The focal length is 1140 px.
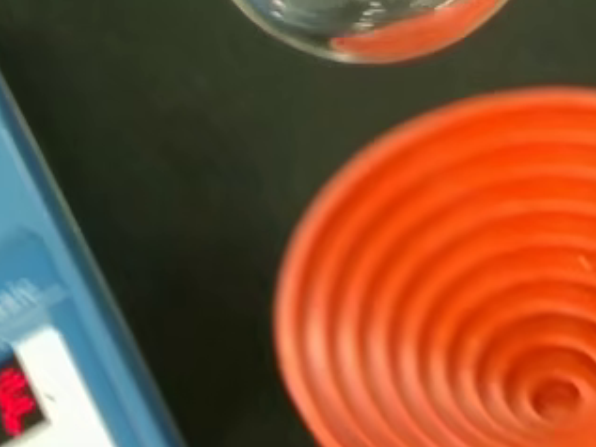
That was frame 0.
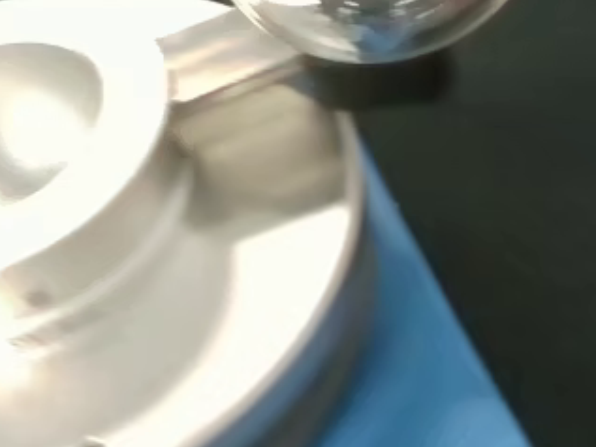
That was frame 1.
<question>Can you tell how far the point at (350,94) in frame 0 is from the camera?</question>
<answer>Depth: 310 mm.</answer>
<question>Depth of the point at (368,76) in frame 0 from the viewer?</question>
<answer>It's about 313 mm away.</answer>
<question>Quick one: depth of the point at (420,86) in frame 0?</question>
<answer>Its depth is about 306 mm.</answer>
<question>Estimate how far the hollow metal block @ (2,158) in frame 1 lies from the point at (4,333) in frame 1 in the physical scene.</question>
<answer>It's about 42 mm.</answer>
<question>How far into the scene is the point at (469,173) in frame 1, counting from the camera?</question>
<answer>I'd estimate 349 mm.</answer>
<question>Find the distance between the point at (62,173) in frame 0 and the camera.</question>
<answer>Approximately 316 mm.</answer>
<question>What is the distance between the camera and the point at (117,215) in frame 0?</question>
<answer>Around 303 mm.</answer>
